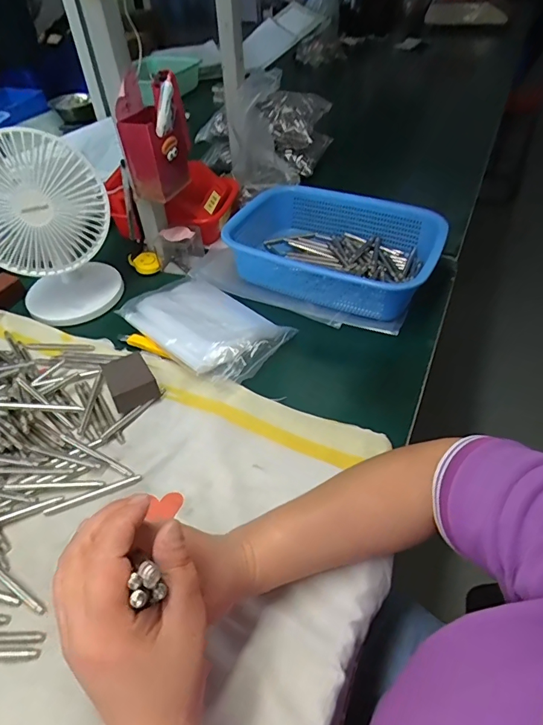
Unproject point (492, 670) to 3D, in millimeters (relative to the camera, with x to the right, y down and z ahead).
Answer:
(118, 164, 241)

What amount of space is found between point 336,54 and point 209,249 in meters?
1.760

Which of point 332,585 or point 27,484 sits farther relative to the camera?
point 27,484

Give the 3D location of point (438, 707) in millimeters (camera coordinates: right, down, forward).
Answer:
(95, 196, 257)

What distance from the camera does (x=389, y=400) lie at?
2.061 feet

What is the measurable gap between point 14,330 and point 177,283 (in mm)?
236

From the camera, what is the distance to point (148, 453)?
47.5cm

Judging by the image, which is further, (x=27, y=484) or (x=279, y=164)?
(x=279, y=164)

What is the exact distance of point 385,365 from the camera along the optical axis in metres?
0.586

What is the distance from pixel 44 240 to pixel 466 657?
1.974 ft

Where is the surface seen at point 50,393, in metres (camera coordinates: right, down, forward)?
(-0.267, 0.037, 0.544)

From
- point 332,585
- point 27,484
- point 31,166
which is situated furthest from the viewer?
point 31,166

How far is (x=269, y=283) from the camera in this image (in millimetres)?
632

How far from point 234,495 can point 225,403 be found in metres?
0.109

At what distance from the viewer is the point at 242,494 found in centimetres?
43.5

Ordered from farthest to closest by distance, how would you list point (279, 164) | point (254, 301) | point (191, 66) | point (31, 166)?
point (191, 66) → point (279, 164) → point (254, 301) → point (31, 166)

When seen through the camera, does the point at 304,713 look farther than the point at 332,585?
No

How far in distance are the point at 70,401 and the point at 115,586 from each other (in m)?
0.357

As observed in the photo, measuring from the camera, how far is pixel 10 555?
0.411 meters

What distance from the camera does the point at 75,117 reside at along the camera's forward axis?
1.364 metres

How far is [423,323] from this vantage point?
599 millimetres

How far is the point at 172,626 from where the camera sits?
238mm

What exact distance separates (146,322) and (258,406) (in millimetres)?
202
